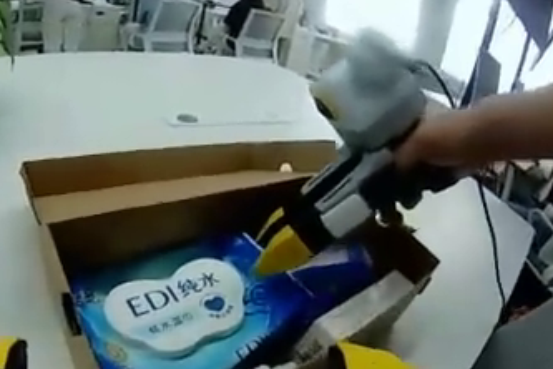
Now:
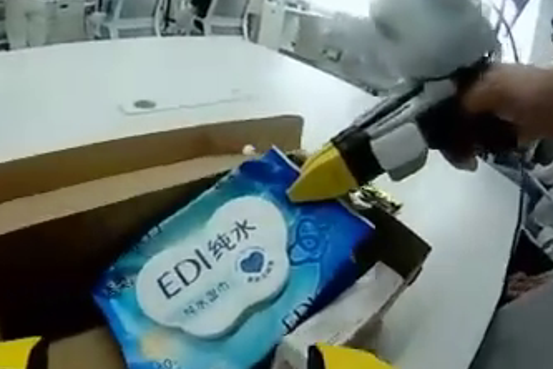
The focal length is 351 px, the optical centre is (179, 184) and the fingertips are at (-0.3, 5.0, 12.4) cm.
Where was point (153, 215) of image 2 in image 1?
[206, 215]
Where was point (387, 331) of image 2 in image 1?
[397, 333]
